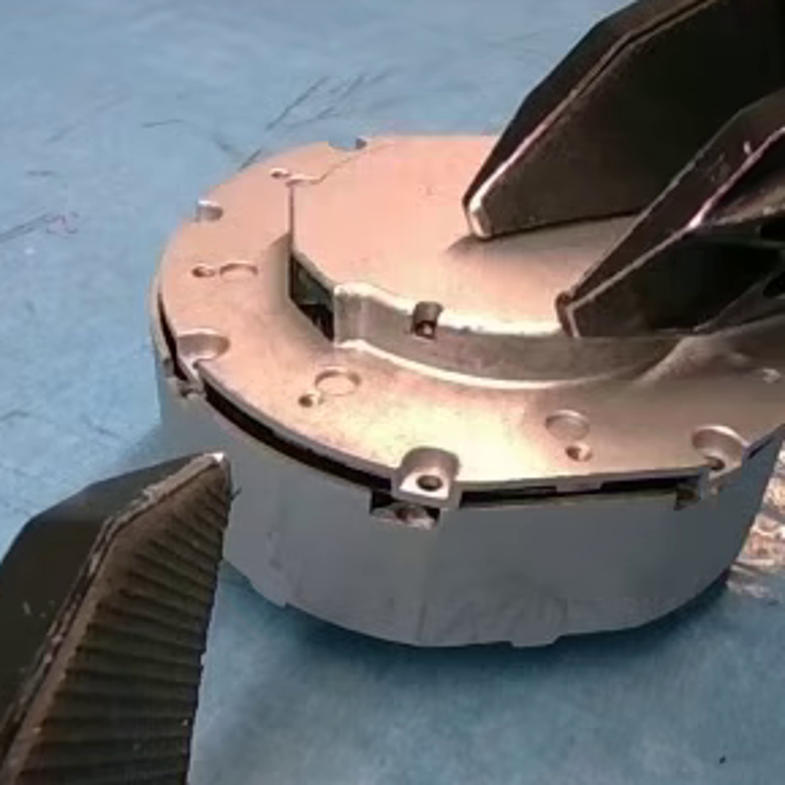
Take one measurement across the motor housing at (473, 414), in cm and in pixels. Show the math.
True span ~ 8.6 cm
Endpoints: (160, 258), (741, 549)
Span in the image = sqrt((741 - 160)**2 + (549 - 258)**2) = 650 px
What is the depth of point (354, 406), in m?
0.126
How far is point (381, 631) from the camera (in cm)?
13.4
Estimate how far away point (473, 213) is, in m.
0.145
